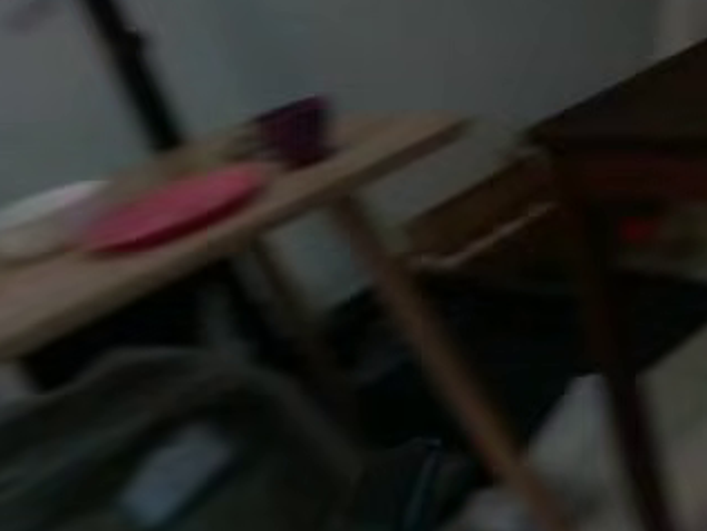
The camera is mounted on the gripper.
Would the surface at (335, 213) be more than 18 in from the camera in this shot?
Yes.
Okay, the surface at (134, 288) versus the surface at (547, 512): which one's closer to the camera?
surface at (134, 288)
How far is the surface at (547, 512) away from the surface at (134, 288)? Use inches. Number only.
21.8
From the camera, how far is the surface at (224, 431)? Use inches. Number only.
42.8
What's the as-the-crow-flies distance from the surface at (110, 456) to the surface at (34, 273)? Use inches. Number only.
9.0
